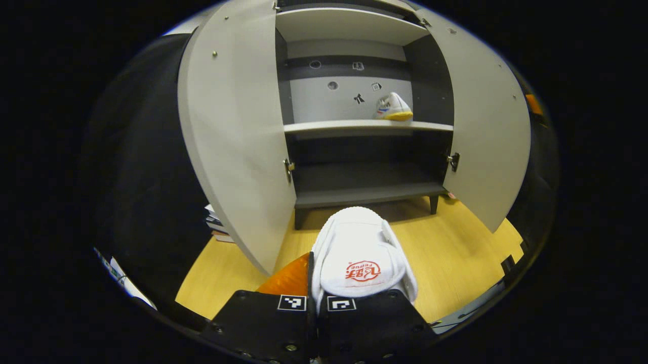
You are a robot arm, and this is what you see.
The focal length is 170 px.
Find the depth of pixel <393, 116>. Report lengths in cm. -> about 28.7 cm
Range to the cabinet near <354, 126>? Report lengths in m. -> about 0.310 m
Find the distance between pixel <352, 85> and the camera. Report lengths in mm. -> about 455 mm
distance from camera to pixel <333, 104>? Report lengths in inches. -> about 19.5 in
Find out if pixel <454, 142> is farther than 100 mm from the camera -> yes
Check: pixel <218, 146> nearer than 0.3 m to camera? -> yes
